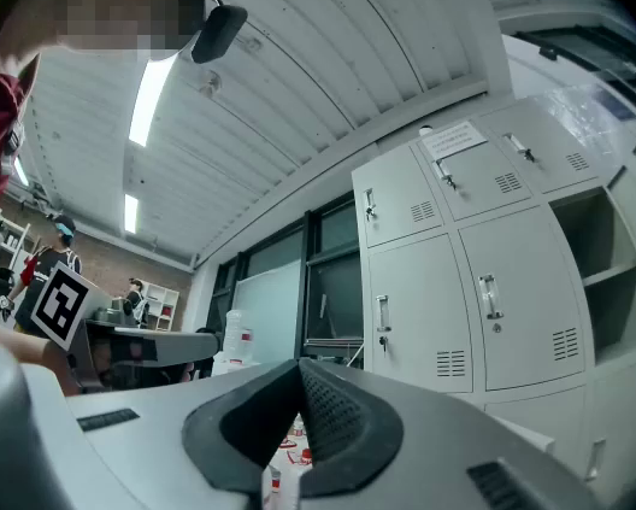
### How far away does the lockers near [442, 305] sit from the point where this was shot in metres? Return JSON.
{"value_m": 0.43}

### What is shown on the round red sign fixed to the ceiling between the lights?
There's no such sign on the ceiling.

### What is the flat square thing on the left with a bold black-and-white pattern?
It is a printed square marker, like the kind cameras use for tracking.

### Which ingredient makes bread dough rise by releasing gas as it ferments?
Yeast

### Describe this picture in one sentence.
A wide-angle view past a dark-tipped gripper shows a room with metal cabinets, dark-framed windows, a ribbed ceiling with strip lights, and people on the left.

### What's the z-distance of the spot at pixel [276, 292] from the camera in metres? Return JSON.
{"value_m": 2.12}

